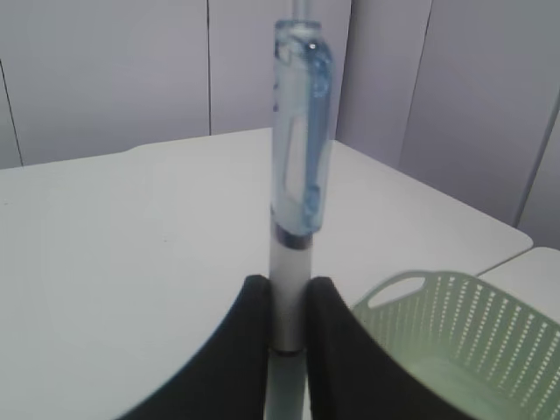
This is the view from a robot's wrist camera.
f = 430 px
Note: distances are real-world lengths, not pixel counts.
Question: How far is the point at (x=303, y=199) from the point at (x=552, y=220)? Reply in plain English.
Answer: The distance separating the point at (x=303, y=199) and the point at (x=552, y=220) is roughly 83.8 cm.

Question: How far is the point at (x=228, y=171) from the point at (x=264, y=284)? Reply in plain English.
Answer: The distance separating the point at (x=228, y=171) and the point at (x=264, y=284) is roughly 67.4 cm.

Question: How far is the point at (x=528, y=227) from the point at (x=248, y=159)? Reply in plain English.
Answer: The distance separating the point at (x=528, y=227) and the point at (x=248, y=159) is roughly 54.6 cm.

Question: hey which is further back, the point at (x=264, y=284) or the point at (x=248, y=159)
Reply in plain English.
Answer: Of the point at (x=264, y=284) and the point at (x=248, y=159), the one farther from the camera is the point at (x=248, y=159).

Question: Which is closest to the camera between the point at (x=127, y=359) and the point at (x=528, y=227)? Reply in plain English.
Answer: Checking the point at (x=127, y=359) against the point at (x=528, y=227), the one with less depth is the point at (x=127, y=359).

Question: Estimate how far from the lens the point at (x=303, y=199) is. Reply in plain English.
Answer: The camera is separated from the point at (x=303, y=199) by 9.9 cm.

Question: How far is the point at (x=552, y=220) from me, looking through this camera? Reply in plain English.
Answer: Judging by eye, the point at (x=552, y=220) is 78.1 cm from the camera.

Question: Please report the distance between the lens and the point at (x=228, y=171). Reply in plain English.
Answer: The camera sees the point at (x=228, y=171) at a depth of 77.7 cm.

